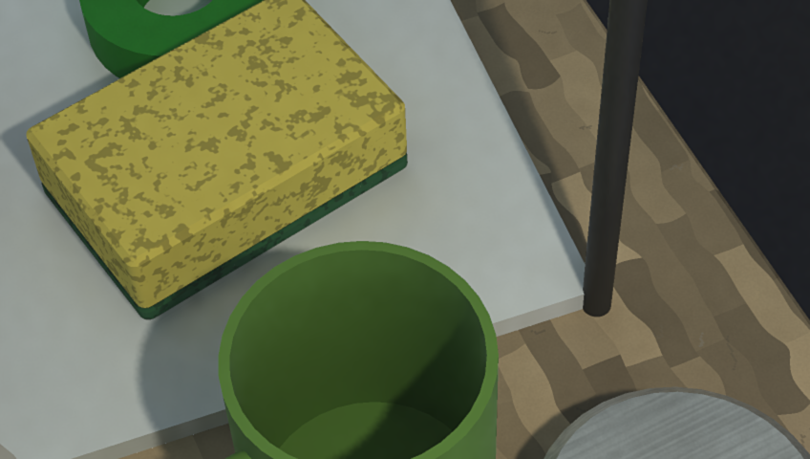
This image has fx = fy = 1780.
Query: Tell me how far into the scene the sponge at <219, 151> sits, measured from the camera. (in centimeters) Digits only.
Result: 56.0
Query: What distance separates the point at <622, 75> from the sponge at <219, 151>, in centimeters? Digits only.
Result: 14.6
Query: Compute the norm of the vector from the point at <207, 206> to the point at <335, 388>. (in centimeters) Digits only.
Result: 6.9
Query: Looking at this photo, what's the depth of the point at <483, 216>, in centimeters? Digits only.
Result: 58.3
